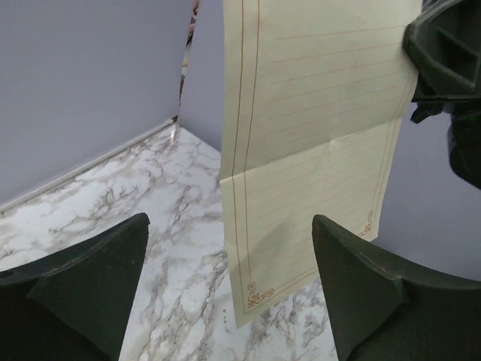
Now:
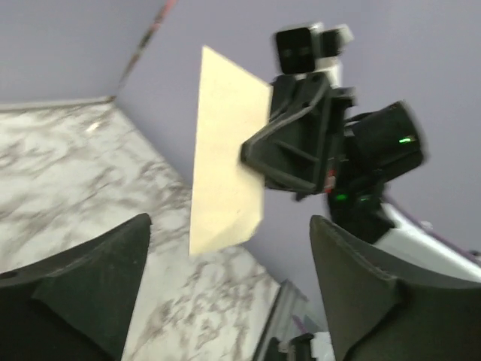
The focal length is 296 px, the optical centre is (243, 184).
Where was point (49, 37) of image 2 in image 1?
[104, 92]
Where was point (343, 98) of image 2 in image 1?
moved
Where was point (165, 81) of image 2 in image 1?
[215, 87]
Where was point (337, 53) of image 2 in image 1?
moved
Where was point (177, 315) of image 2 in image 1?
[278, 316]
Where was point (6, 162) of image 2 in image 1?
[104, 211]
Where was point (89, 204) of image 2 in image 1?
[177, 228]
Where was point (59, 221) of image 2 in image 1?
[156, 251]
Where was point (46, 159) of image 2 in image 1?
[134, 197]
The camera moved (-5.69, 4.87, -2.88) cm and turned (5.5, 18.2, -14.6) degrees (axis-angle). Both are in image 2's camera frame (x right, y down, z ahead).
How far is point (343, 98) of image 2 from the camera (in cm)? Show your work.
Match in image 1: it moved, so can't triangulate
Depth ≈ 25.2 cm
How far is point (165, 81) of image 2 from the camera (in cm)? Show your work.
Match in image 1: (215, 87)
Lens distortion: small
Without the rotation = (215, 87) rotated by (-5.5, -18.2, 14.6) degrees = (141, 96)
Disparity in x = 141 - 165 = -24 px
Pixels from centre = 141 - 243 = -102 px
Depth = (focal length * move right - pixels from centre * move ahead) / disparity = (296 * (-5.69) - (-102) * (-2.88)) / (-24) = (-1684.24 - 293.76) / (-24) = -1978 / (-24) = 82.4 cm
